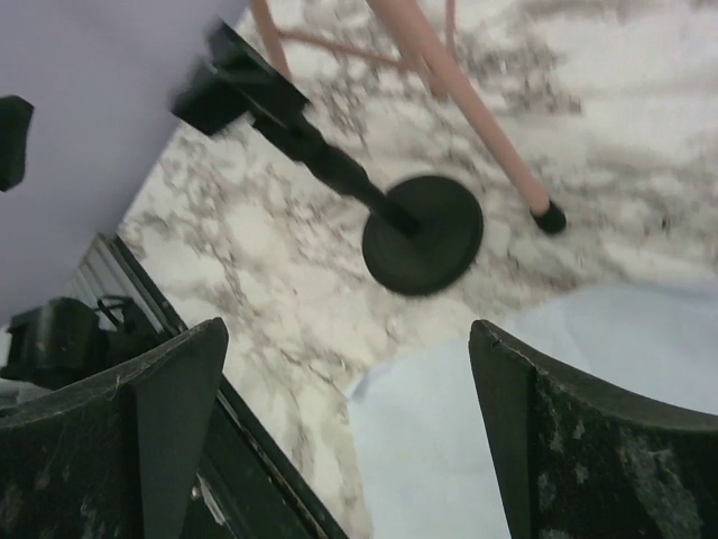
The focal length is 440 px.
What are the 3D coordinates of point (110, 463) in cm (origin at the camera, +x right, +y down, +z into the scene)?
(-4.8, 3.6, 8.2)

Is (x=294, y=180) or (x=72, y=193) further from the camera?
(x=72, y=193)

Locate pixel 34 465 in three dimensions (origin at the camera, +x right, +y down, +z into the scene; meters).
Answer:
(-0.048, 0.028, 0.064)

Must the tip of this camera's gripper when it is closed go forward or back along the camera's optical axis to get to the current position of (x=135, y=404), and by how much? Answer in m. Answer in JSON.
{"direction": "back", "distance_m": 0.059}

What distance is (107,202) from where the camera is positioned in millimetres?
701

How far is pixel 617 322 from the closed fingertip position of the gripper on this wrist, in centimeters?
20.6

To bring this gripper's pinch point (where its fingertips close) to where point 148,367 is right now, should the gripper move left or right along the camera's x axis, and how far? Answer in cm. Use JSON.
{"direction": "left", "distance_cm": 4.4}

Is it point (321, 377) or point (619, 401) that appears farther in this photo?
point (321, 377)

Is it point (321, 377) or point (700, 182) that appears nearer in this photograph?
point (700, 182)

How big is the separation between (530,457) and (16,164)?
0.368 m

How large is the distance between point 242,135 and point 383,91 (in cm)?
21.3

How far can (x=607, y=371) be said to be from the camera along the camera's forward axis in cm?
26.8

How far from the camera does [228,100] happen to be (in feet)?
0.664

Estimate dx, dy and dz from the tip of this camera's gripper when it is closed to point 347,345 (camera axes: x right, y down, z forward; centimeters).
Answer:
(-0.8, 4.5, 24.6)

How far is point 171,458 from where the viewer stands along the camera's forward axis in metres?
0.107

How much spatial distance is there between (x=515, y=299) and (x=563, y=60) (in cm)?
20.3

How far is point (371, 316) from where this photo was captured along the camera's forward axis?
1.278ft

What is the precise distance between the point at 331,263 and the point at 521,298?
185mm

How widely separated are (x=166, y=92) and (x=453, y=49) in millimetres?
479

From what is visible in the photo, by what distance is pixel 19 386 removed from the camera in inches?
16.90

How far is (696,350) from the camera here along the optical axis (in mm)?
259

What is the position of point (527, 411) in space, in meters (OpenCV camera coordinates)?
(0.036, 0.031, 0.096)

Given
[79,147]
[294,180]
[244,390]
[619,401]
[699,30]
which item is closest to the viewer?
[619,401]

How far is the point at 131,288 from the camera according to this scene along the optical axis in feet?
2.030

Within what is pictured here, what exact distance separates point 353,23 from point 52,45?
15.64 inches

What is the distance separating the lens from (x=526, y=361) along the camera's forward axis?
0.336 feet

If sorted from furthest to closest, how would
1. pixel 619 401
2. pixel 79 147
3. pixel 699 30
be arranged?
pixel 79 147
pixel 699 30
pixel 619 401
